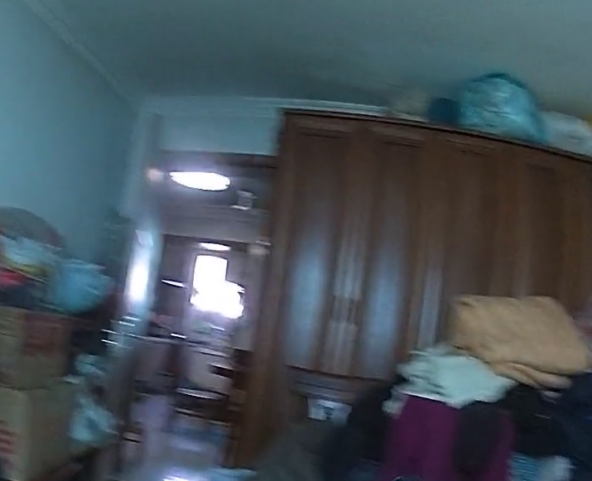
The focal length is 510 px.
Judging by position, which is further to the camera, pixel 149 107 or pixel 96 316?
pixel 149 107

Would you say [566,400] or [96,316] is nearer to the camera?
[566,400]

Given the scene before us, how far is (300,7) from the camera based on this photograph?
213.5 centimetres

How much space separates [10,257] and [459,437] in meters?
1.767

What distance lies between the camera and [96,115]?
2696 mm

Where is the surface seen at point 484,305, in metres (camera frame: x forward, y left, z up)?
(1.943, -0.756, -0.221)

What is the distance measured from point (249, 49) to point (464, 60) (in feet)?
3.520

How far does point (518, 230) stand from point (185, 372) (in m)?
3.025

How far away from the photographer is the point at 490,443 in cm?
162.4

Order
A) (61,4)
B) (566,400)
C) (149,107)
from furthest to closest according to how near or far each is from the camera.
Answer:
1. (149,107)
2. (61,4)
3. (566,400)

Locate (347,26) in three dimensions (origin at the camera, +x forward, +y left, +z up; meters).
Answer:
(2.245, -0.278, 0.988)

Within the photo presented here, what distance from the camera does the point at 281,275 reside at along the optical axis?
2383 millimetres

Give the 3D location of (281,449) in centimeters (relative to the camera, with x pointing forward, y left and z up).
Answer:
(198.7, 3.7, -84.2)

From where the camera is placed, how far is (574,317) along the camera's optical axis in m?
2.183

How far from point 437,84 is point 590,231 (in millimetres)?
1075

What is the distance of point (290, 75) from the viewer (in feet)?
9.180

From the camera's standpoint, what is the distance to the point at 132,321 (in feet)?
8.029

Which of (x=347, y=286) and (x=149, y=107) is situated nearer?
(x=347, y=286)

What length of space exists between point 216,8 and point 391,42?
814 mm

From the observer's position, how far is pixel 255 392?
2263 millimetres

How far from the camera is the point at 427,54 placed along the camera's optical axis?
7.746 feet

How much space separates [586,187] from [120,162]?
2.628m

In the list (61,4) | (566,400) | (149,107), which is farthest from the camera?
(149,107)
